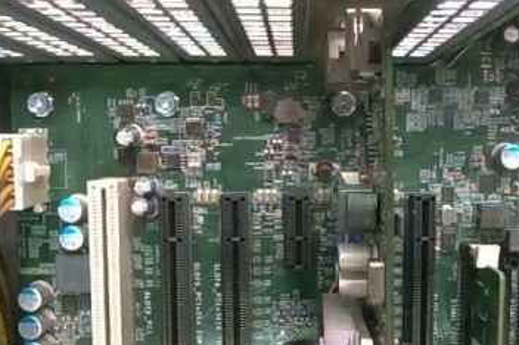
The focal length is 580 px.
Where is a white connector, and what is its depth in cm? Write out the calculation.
Pixel: (28, 146)
Endpoints: (14, 134), (14, 210)
Apparent size = 210 - 134 = 76 px
True size ≈ 2.2 cm
Depth = focal length · true size / apparent size = 580 · 2.2 / 76 = 16.8 cm
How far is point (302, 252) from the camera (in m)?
0.188
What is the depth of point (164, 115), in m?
0.191
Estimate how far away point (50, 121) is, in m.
0.192
